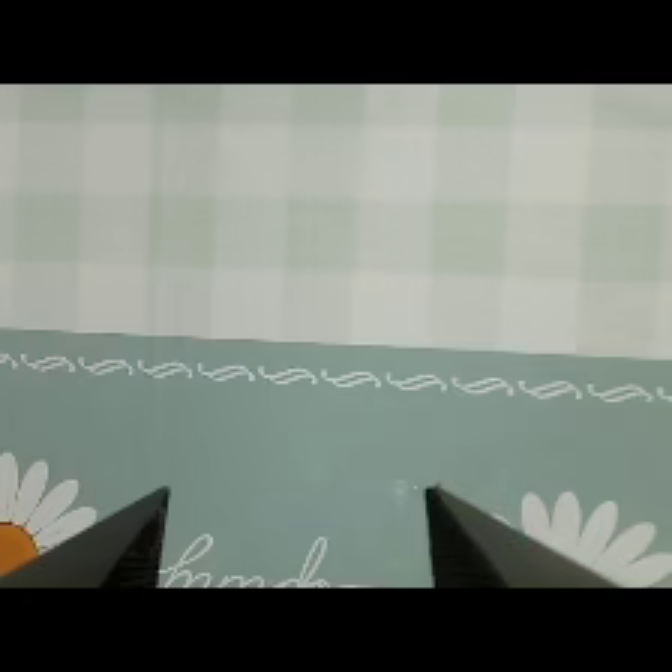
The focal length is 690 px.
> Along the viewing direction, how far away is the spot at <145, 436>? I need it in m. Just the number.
0.404
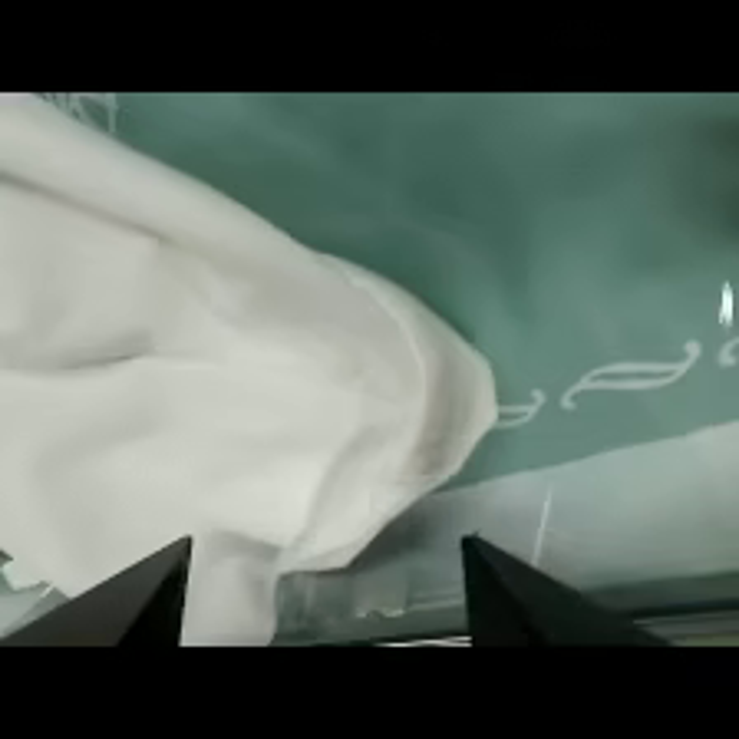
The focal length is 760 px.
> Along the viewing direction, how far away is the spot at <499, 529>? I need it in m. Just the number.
0.244
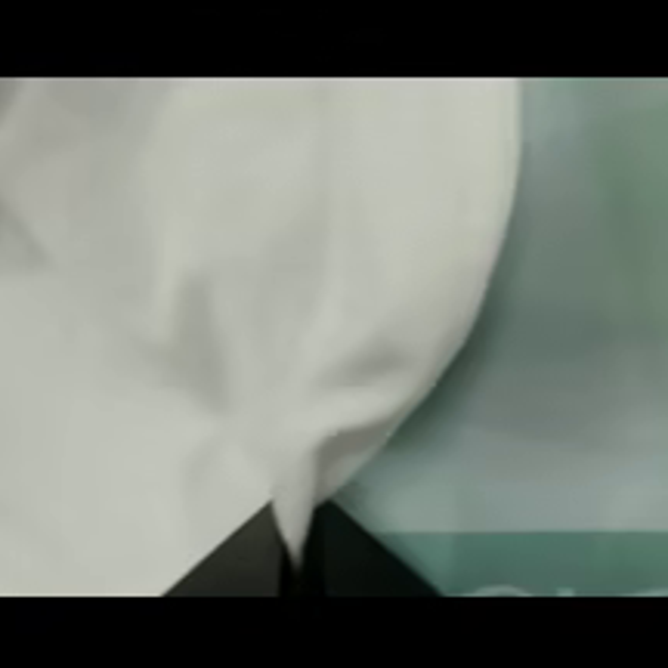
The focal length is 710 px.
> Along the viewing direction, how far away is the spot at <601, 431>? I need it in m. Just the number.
0.163
